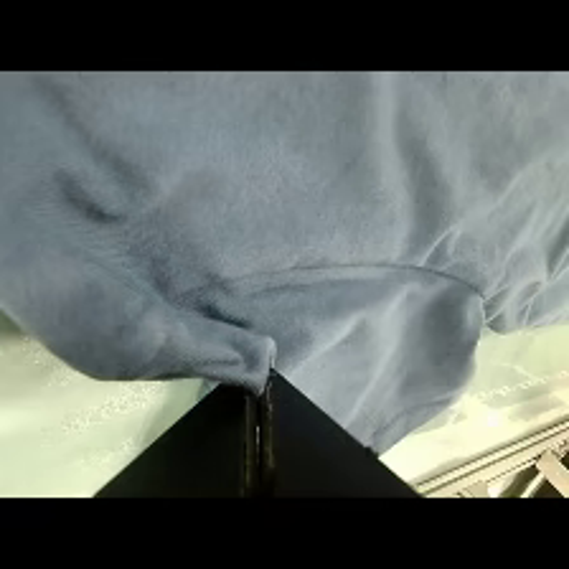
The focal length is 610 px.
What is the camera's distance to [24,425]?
159 mm
